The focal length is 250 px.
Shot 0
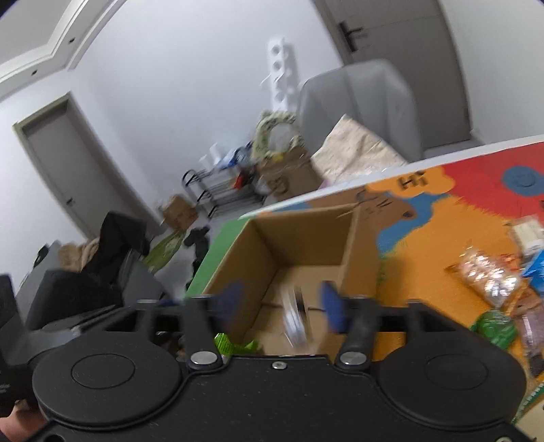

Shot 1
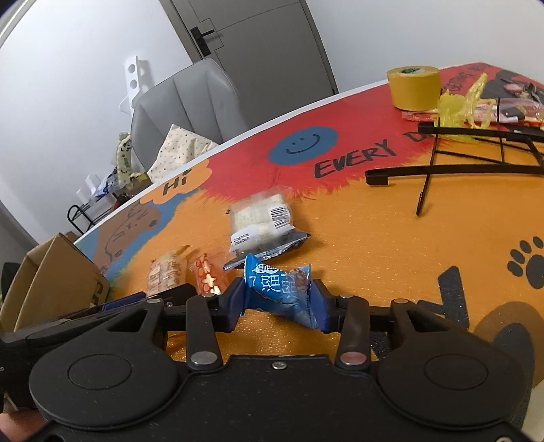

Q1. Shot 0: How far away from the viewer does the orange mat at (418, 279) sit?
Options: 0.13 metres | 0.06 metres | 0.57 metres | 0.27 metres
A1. 0.27 metres

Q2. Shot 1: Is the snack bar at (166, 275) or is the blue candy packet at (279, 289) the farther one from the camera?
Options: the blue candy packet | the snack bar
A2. the snack bar

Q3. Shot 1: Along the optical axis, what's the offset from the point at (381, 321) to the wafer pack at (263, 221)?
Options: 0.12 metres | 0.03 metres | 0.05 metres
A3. 0.12 metres

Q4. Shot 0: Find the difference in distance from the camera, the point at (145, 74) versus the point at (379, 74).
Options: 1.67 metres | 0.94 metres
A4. 0.94 metres

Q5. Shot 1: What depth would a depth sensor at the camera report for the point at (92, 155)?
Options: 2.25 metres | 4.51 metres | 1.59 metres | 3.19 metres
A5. 1.59 metres

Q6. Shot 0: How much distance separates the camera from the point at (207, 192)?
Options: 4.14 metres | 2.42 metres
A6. 2.42 metres

